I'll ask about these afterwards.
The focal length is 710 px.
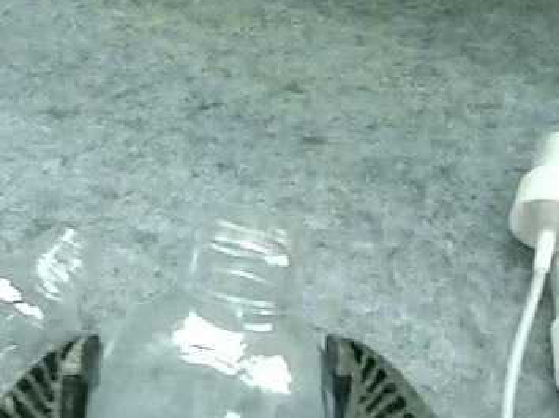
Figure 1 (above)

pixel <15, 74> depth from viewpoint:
272 mm.
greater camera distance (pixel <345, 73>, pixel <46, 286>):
Pixel <345, 73>.
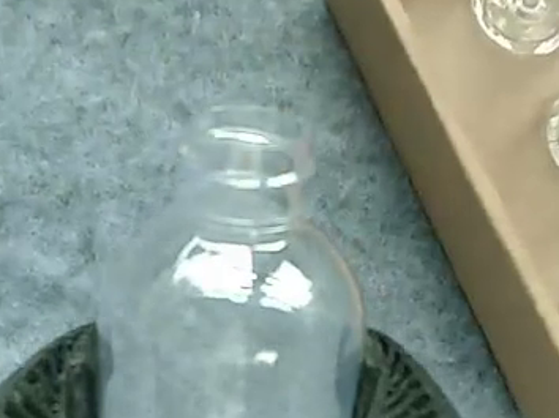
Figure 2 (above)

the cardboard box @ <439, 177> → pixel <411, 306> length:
43 mm.
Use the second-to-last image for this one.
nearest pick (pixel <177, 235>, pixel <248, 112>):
Pixel <177, 235>.
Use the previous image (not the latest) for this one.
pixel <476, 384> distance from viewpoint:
205 mm.
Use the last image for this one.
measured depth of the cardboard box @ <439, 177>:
211 mm.
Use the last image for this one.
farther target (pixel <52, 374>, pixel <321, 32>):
Pixel <321, 32>.
